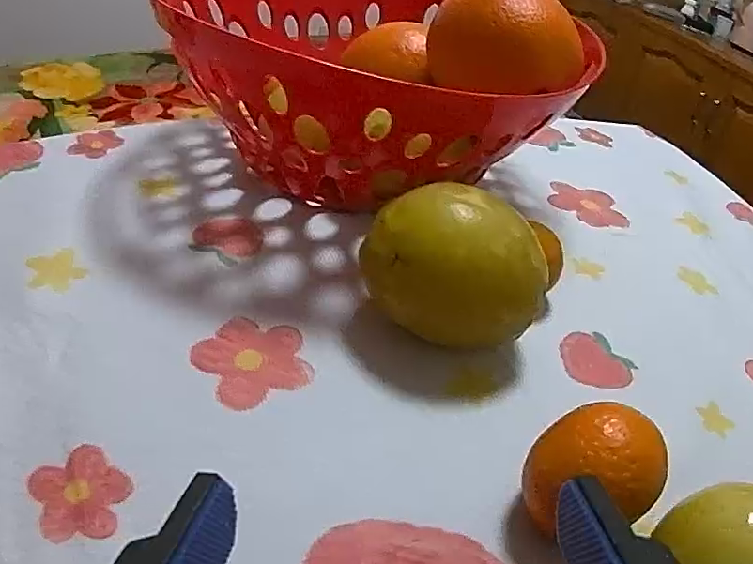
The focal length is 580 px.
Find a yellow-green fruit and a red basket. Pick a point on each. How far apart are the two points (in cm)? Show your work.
Yellow-green fruit: pixel (453, 266), depth ≈ 19.1 cm
Red basket: pixel (333, 134), depth ≈ 22.2 cm
Offset in the image plane ≈ 7.3 cm
Depth offset = 22.2 − 19.1 = 3.1 cm
Distance = √(offset in the image plane² + depth offset²) = √(7.3² + 3.1²) = 7.9 cm
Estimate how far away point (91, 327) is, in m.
0.203
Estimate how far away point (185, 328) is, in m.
0.212
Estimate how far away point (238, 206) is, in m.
0.279
